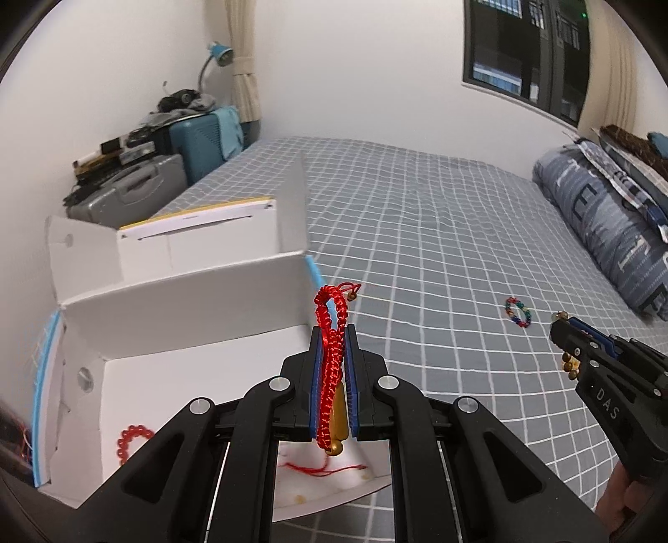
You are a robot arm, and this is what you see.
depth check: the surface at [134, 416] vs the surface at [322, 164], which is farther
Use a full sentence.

Between the surface at [134, 416] and the surface at [322, 164], the object deeper in the scene is the surface at [322, 164].

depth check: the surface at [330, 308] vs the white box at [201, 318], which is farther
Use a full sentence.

Between the surface at [330, 308] and the white box at [201, 318], the object deeper in the scene is the white box at [201, 318].

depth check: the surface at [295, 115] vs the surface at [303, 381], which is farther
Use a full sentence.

Between the surface at [295, 115] and the surface at [303, 381], the object deeper in the scene is the surface at [295, 115].

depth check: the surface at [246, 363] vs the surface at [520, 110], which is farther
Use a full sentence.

Between the surface at [246, 363] and the surface at [520, 110], the object deeper in the scene is the surface at [520, 110].

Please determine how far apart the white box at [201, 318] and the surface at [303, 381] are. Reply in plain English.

Straight-line distance, the white box at [201, 318] to the surface at [303, 381]: 24.6 centimeters.

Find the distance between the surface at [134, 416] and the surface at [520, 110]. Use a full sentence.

The straight-line distance between the surface at [134, 416] and the surface at [520, 110] is 156.0 centimeters.

